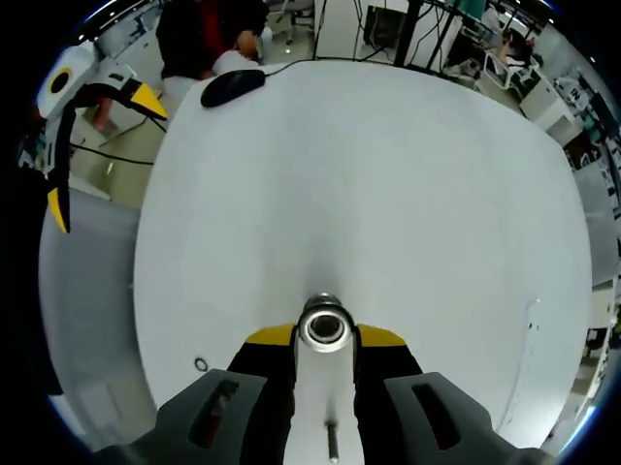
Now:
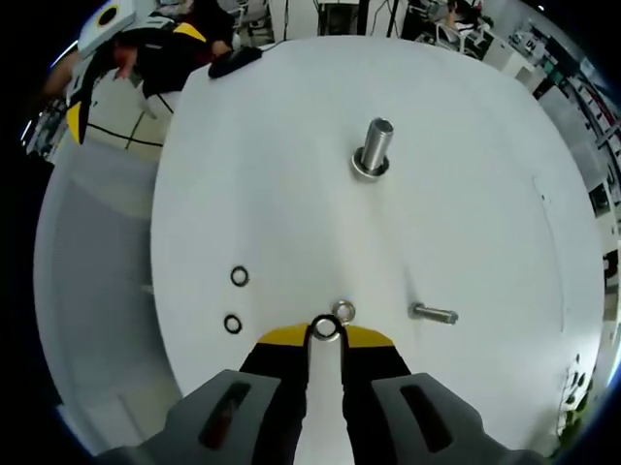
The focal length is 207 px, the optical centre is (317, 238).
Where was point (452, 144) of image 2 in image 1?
[446, 276]
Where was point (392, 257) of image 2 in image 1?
[321, 389]
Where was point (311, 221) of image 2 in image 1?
hidden
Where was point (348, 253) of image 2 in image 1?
hidden
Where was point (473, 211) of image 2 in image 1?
[429, 359]
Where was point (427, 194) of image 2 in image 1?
hidden
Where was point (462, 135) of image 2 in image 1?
[467, 258]
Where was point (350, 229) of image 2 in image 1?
hidden
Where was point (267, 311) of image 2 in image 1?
hidden
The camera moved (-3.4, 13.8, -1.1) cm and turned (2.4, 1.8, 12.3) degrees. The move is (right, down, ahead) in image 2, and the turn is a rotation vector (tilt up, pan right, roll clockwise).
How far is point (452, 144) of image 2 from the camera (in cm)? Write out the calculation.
Same point in image 1: (446, 276)
Lens distortion: too large to triangulate
Depth: about 20.1 cm
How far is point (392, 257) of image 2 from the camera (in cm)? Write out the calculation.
Same point in image 1: (321, 389)
Lens distortion: too large to triangulate
Depth: about 17.1 cm
